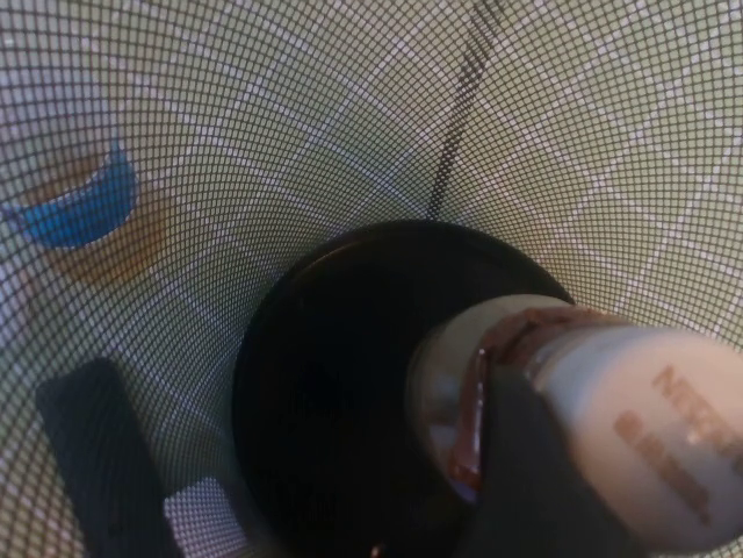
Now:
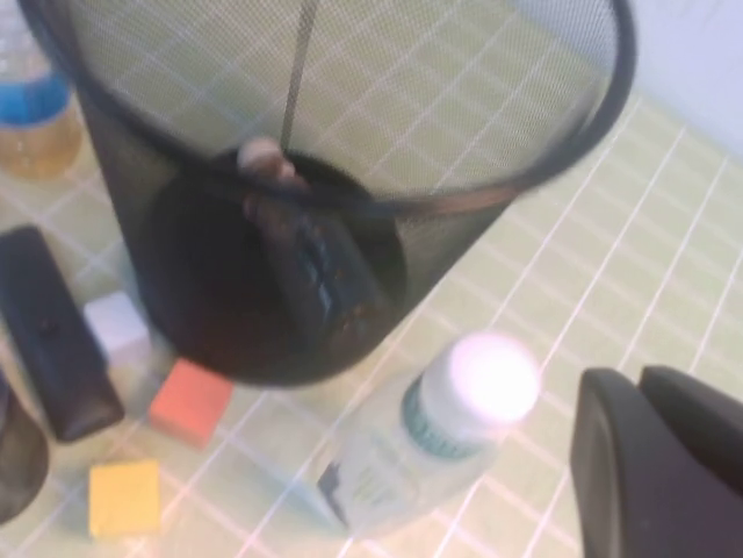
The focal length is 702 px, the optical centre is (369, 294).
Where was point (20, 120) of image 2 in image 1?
[74, 230]
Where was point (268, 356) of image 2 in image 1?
out of view
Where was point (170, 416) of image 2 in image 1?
out of view
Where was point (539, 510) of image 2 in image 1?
out of view
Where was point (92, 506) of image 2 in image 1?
out of view
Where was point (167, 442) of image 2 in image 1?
out of view
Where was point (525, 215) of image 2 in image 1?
out of view
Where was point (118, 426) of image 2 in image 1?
out of view
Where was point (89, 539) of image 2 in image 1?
out of view
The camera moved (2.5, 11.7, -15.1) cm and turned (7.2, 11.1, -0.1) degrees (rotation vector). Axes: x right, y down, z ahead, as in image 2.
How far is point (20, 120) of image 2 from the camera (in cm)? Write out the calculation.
Match in image 1: (74, 230)
Lens distortion: small
Without the rotation = (74, 230) rotated by (-7.2, -11.1, 0.1) degrees = (-101, 316)
Parallax in y = 316 - 120 = 196 px
Pixels from centre = 316 - 294 = 22 px
Depth = (focal length * move down - pixels from centre * move ahead) / parallax = (702 * 11.7 - 22 * (-15.1)) / 196 = (8213.4 - (-332.2)) / 196 = 8545.6 / 196 = 43.6 cm
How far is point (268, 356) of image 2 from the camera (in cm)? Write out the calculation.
Match in image 1: out of view, so can't triangulate
Depth ~ 42.2 cm
